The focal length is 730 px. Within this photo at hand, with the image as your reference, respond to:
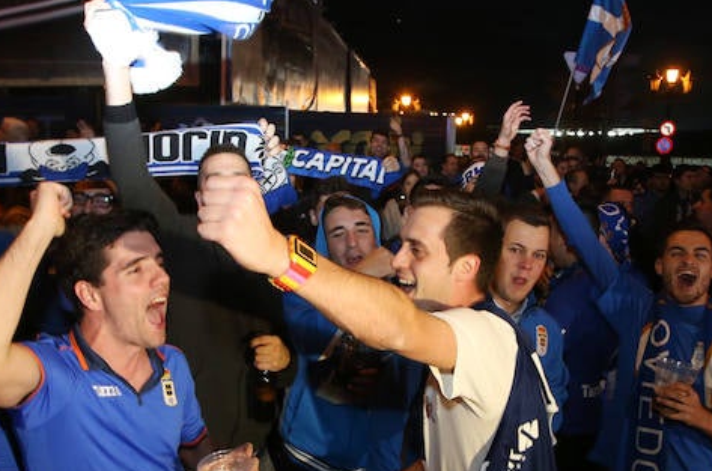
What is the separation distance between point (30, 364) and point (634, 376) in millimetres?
2935

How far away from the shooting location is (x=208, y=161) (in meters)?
3.59

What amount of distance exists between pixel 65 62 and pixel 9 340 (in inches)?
678

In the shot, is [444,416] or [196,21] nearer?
[444,416]

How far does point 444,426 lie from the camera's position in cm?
230

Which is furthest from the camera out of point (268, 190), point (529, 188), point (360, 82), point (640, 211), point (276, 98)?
point (360, 82)

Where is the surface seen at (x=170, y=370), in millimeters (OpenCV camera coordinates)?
(-718, 525, 2760)

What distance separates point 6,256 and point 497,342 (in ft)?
4.69

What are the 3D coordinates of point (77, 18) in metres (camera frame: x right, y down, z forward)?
(-6.70, -5.17, 17.73)

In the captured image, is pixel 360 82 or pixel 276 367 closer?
pixel 276 367

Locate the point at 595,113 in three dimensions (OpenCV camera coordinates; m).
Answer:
(10.54, -5.29, 34.35)

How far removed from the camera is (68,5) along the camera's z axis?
1761 centimetres

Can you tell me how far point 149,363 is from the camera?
8.86 ft

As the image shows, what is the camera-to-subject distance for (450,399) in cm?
210

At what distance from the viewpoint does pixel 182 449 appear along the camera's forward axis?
2.78 metres

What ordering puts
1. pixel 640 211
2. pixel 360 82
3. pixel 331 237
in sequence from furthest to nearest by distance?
pixel 360 82 > pixel 640 211 > pixel 331 237

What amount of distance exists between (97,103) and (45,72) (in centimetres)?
739

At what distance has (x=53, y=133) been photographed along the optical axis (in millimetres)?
11189

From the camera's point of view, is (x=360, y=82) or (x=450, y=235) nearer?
(x=450, y=235)

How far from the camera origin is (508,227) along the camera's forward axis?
3993 millimetres

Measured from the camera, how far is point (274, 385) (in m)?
3.56

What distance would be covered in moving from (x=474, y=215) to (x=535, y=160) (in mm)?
2336

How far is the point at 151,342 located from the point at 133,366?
138 mm
